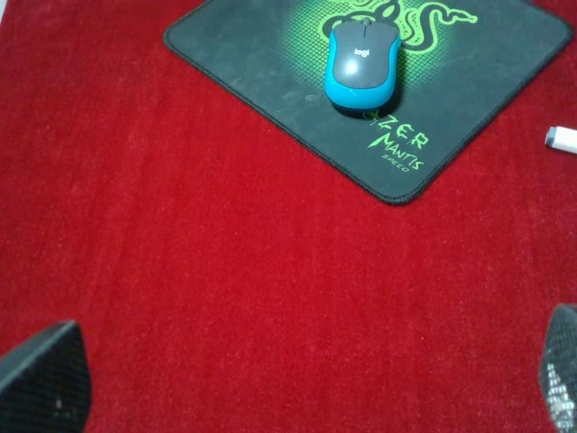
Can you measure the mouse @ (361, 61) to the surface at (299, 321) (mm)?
202

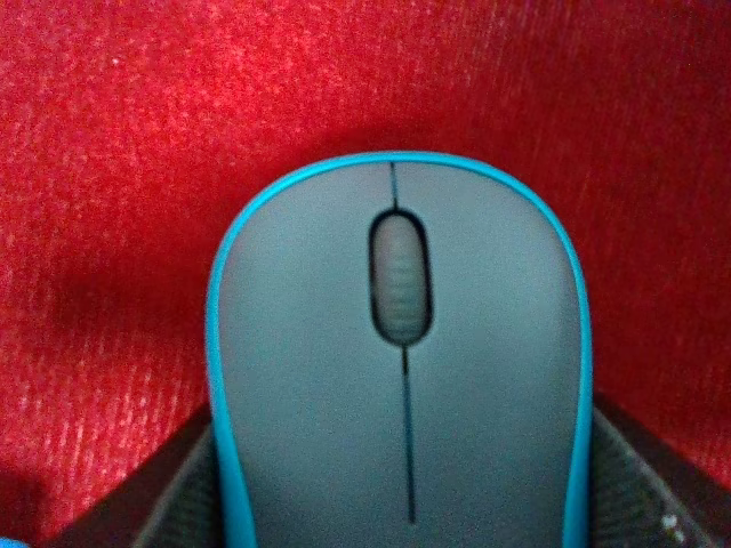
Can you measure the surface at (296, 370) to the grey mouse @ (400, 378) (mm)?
15

